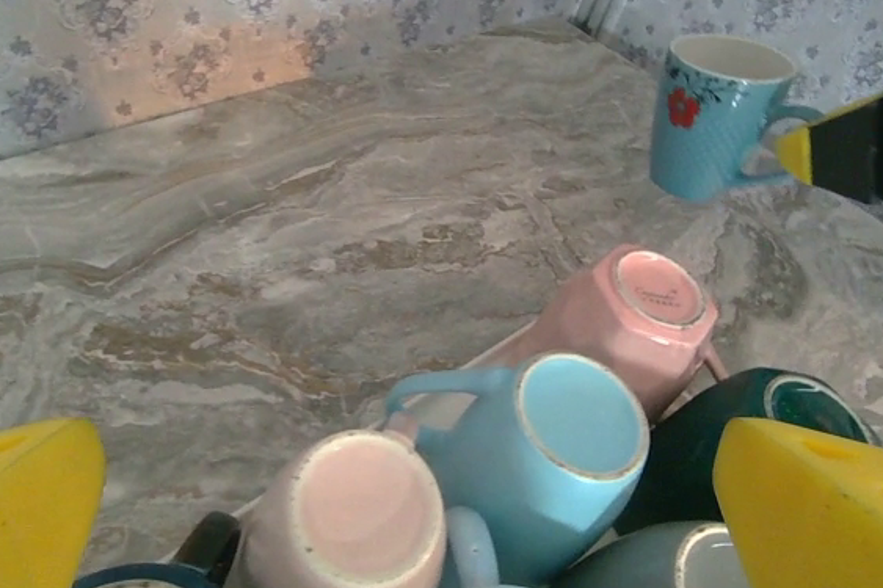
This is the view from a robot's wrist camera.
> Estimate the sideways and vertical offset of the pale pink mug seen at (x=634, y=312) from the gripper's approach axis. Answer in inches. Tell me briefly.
Go 4.1 in right and 3.4 in down.
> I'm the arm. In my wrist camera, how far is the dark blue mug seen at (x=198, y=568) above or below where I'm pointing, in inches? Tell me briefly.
The dark blue mug seen at (x=198, y=568) is 4.9 in down.
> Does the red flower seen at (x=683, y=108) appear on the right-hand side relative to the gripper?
yes
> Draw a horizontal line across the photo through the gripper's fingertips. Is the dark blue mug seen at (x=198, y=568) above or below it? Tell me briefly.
In the photo, the dark blue mug seen at (x=198, y=568) is below the gripper's fingertips.
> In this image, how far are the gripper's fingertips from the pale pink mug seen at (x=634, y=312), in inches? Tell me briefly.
I'd put it at 8.5 in.
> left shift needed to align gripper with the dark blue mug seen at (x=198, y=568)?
yes
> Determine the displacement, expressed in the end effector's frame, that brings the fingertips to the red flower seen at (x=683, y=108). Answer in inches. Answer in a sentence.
The gripper should go 7.4 in right, 1.5 in down and 13.5 in forward.
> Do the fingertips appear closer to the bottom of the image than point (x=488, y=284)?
Yes.
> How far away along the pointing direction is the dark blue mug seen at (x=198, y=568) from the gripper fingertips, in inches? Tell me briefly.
Something like 2.7 in.
